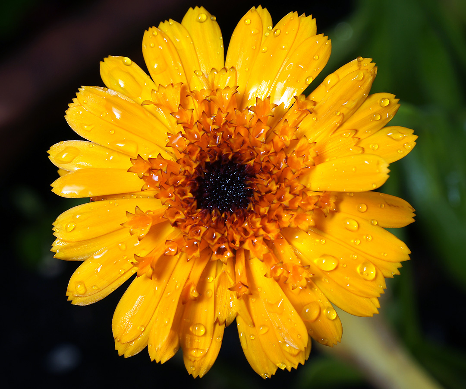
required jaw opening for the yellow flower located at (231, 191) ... 0.06 metres.
